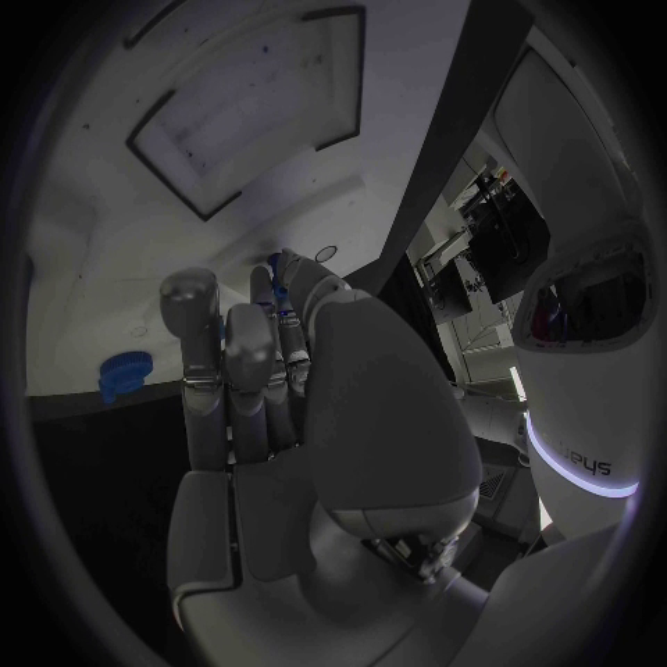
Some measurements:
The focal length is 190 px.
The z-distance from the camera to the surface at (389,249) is 10.4 inches.
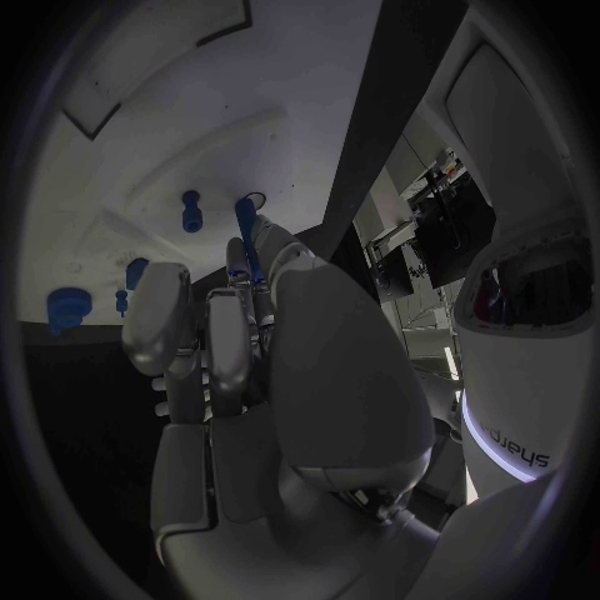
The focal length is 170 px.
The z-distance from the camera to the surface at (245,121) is 2.7 inches.
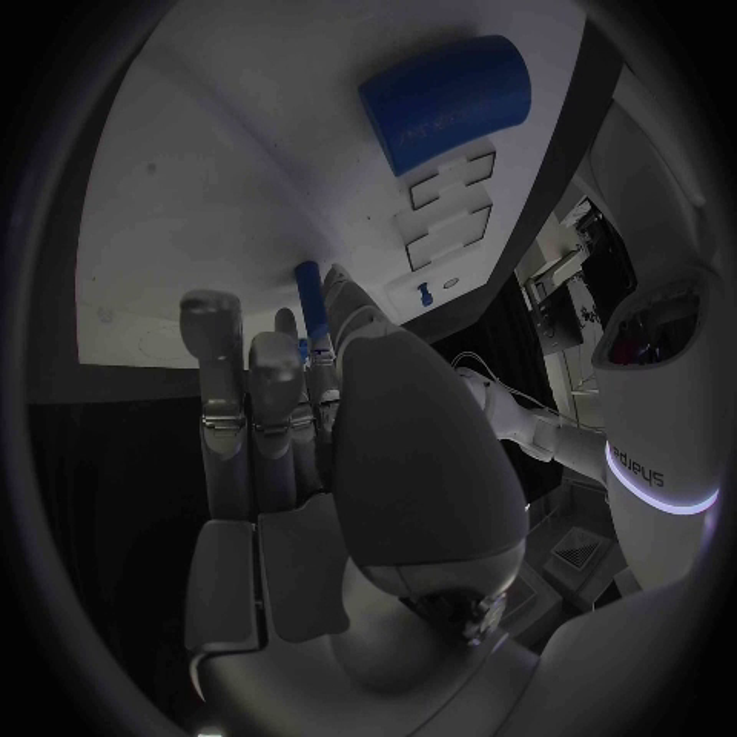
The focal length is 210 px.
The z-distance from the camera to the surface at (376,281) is 7.7 inches.
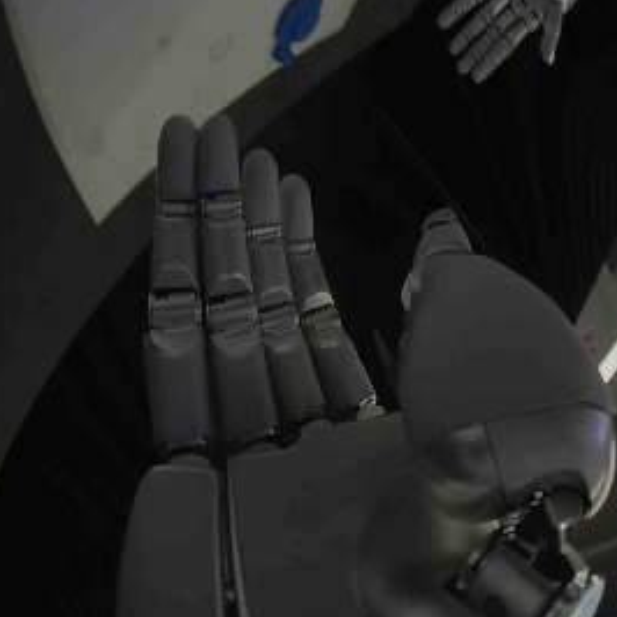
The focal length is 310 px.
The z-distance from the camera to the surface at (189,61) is 8.5 inches.
